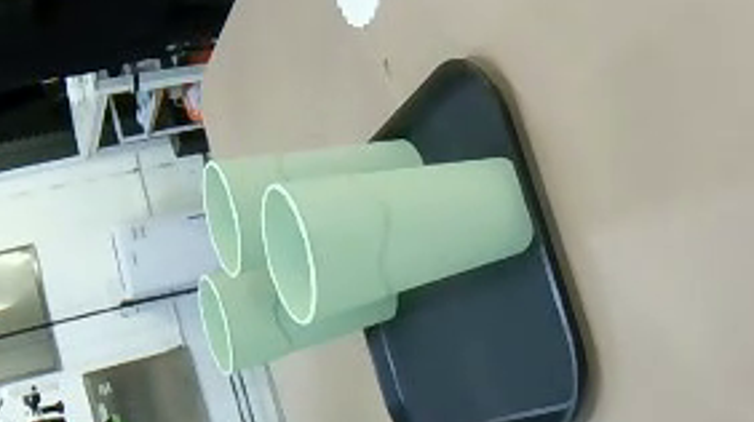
**Question:** To grasp the cup located at (x=348, y=241), what opening width is needed?
A) 1.3 in
B) 2.9 in
**Answer:** B

**Question:** Looking at this picture, how long is the cup located at (x=348, y=241)?
A) 9.3 in
B) 6.6 in
**Answer:** B

**Question:** How far is the cup located at (x=348, y=241) from where the picture was taken?
A) 21.5 in
B) 7.4 in
C) 12.6 in
**Answer:** A

**Question:** The cup located at (x=348, y=241) to the black tray located at (x=479, y=356), how far?
A) 4.5 in
B) 8.4 in
C) 15.7 in
**Answer:** B

